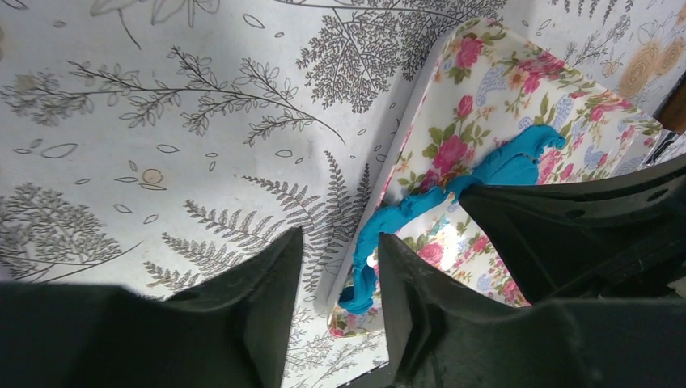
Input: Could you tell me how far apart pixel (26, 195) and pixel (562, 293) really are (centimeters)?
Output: 23.8 centimeters
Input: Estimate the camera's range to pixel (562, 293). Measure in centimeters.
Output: 17.2 centimeters
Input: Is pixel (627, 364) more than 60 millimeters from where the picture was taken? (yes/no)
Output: no
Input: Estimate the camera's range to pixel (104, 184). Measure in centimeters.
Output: 14.0 centimeters
